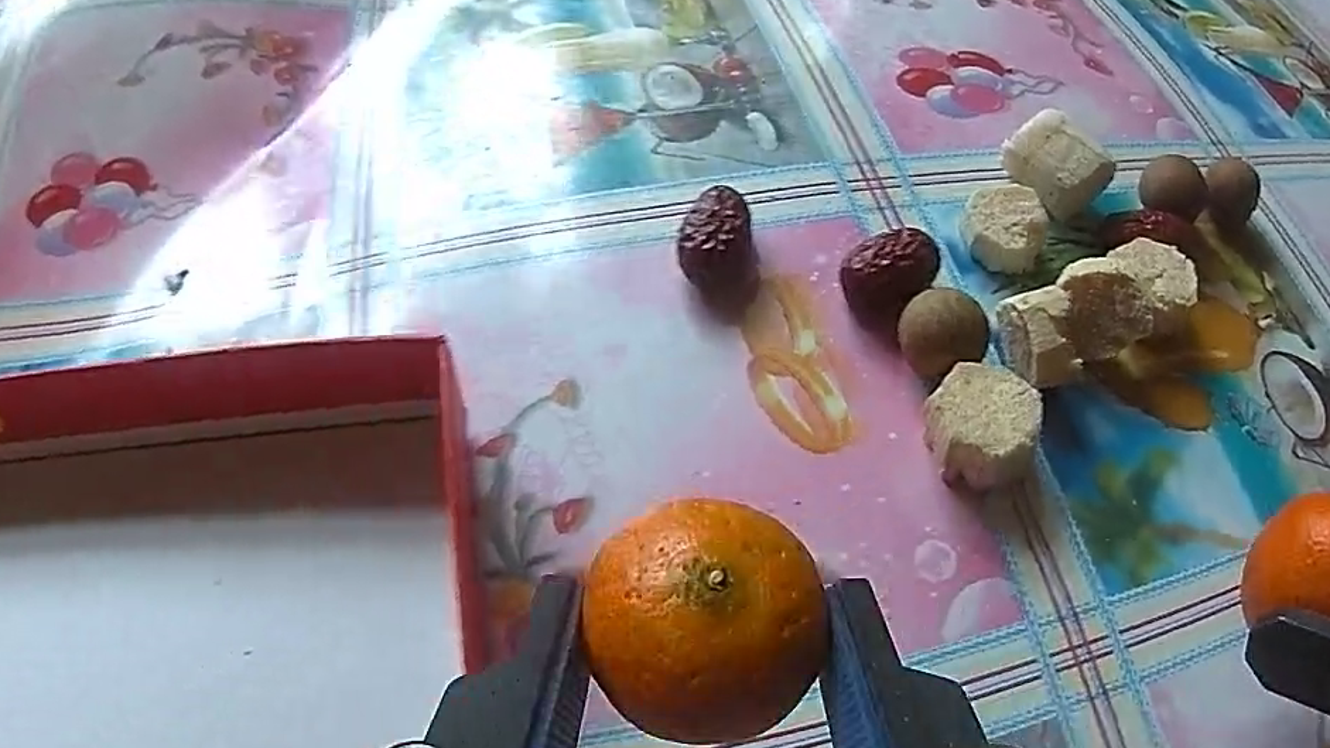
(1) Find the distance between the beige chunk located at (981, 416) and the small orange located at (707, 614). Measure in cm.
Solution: 10.4 cm
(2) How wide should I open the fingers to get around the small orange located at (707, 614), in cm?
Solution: 3.2 cm
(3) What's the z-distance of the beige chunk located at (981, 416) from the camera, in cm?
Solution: 18.6 cm
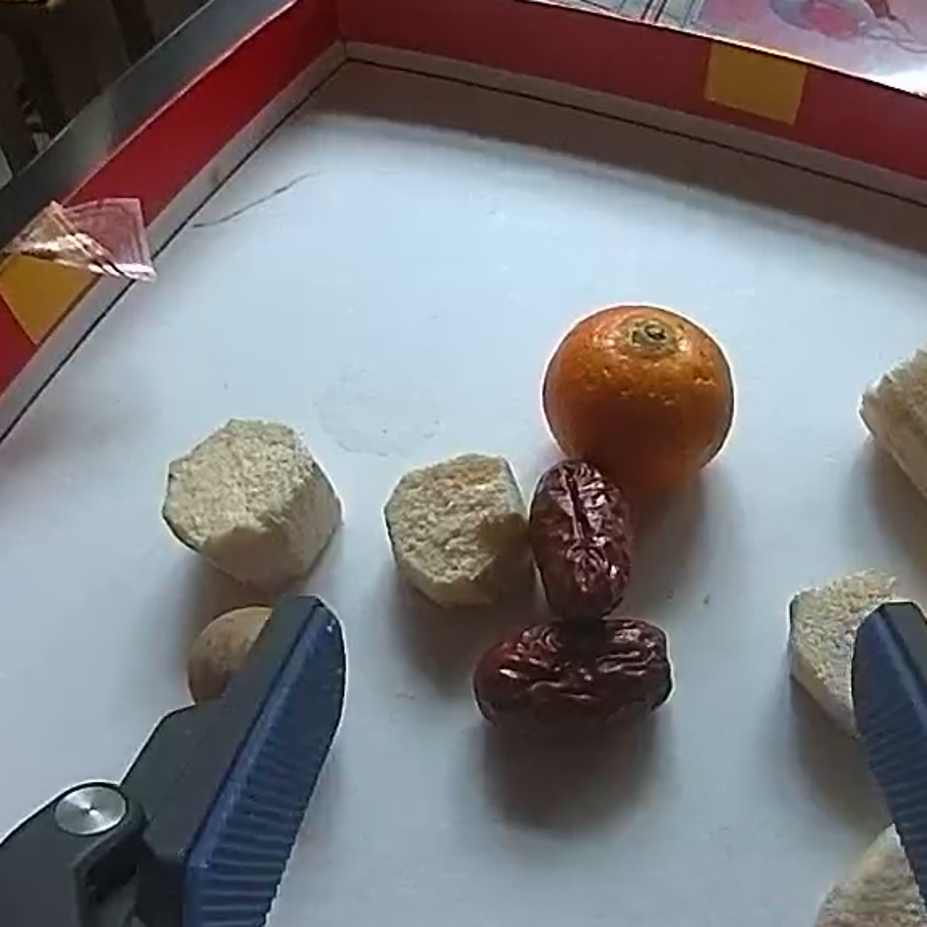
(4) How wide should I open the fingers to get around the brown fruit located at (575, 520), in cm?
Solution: 1.6 cm
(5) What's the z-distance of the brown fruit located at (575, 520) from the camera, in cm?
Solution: 15.3 cm
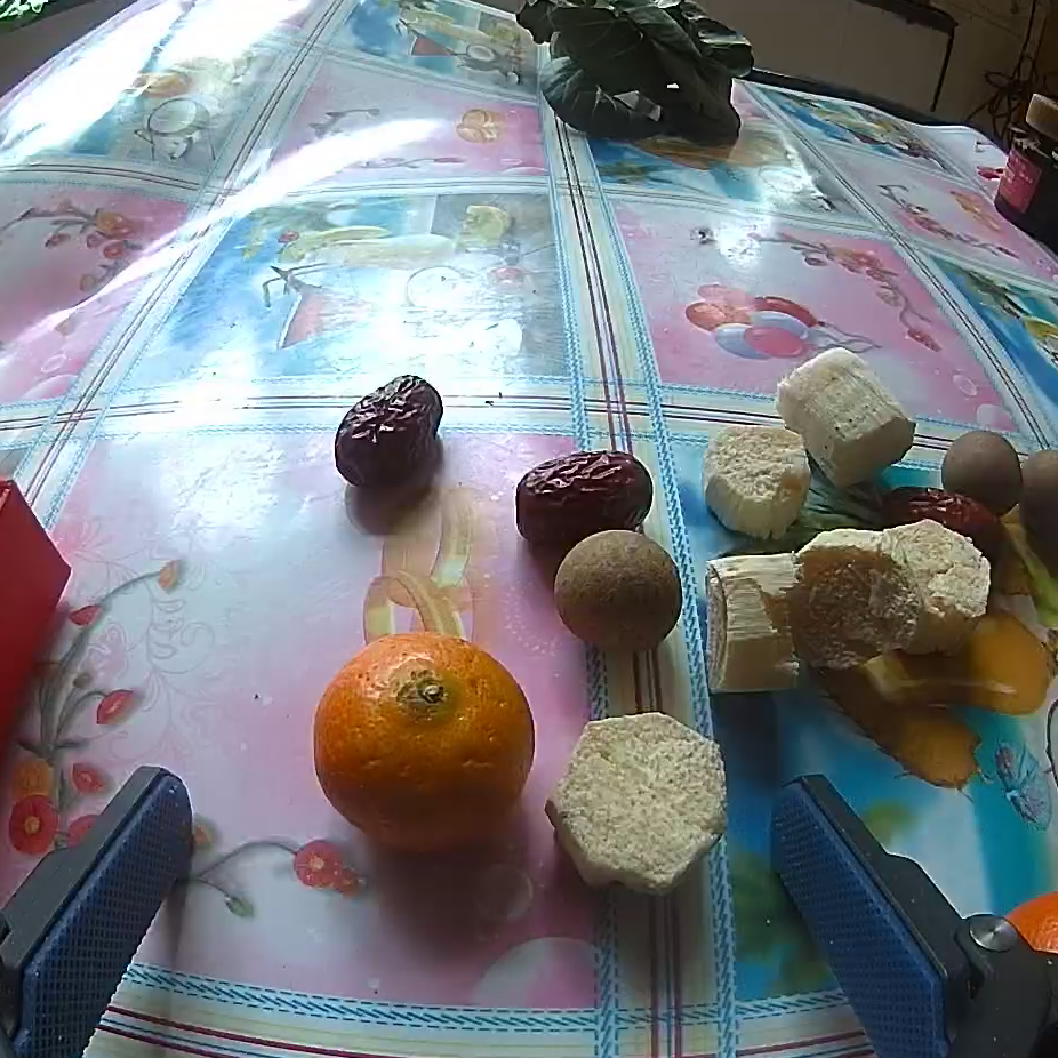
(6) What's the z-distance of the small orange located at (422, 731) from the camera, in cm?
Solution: 9.3 cm
